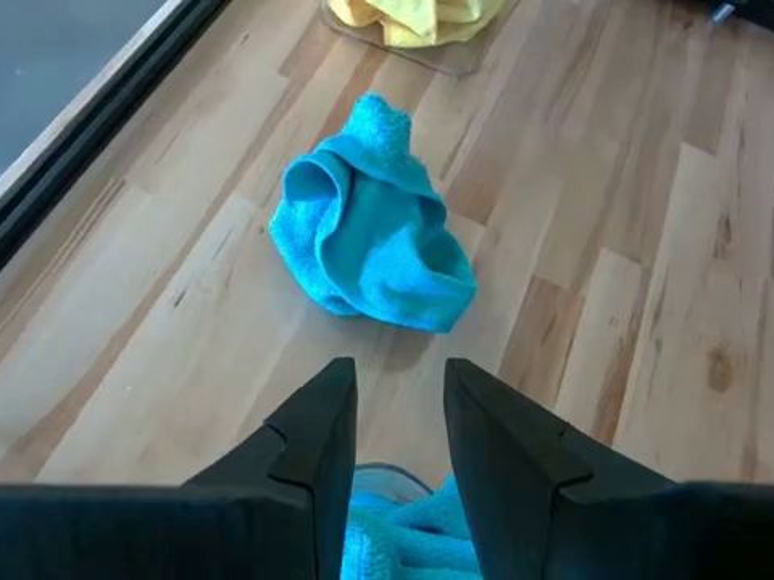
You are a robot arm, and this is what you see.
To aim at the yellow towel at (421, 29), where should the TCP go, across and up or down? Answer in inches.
right: 1.6in, up: 4.5in
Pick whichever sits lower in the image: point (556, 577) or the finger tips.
point (556, 577)
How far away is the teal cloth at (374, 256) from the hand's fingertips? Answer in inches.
approx. 8.2in
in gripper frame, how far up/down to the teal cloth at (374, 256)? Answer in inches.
down: 1.2in
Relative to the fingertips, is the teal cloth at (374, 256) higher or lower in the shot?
higher
